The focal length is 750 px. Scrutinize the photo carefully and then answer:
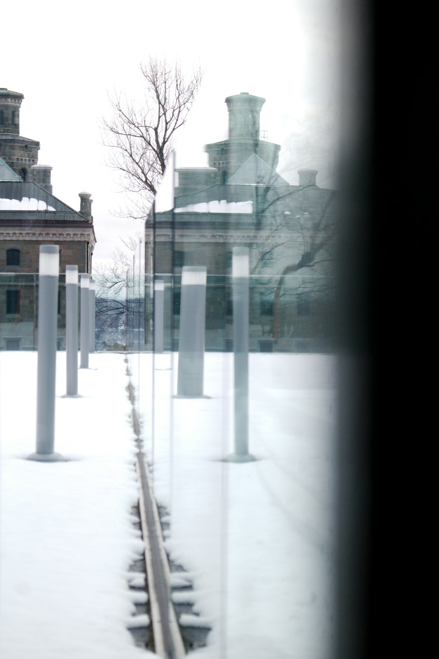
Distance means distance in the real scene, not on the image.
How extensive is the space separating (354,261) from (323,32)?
0.84 feet

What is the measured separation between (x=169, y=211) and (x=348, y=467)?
1.94m

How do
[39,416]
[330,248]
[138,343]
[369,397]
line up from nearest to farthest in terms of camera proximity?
1. [369,397]
2. [330,248]
3. [39,416]
4. [138,343]

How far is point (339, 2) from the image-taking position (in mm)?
675

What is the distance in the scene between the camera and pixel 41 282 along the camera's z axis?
4695mm

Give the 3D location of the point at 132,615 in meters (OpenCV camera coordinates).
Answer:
(-0.26, 0.86, 2.28)

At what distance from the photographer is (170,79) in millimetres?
16781

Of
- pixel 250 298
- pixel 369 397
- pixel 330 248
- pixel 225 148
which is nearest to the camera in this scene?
pixel 369 397

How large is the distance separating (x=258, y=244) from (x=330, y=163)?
1.06 feet

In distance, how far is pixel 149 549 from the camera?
2900 mm

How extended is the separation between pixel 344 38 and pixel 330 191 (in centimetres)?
13

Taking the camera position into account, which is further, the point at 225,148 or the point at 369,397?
the point at 225,148

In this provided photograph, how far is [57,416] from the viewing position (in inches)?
250

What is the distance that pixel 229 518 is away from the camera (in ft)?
3.63

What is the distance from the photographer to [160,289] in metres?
3.09

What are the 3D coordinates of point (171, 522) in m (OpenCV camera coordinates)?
(-0.15, 0.59, 2.29)

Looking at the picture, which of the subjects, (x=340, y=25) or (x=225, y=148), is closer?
(x=340, y=25)

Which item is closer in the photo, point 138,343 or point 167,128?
point 138,343

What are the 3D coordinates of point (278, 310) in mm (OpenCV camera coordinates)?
(74, -24, 935)

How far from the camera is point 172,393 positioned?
91.7 inches

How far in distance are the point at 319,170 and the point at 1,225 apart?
113 ft

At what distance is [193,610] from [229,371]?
2.07 feet

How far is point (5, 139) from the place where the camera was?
44.1 m
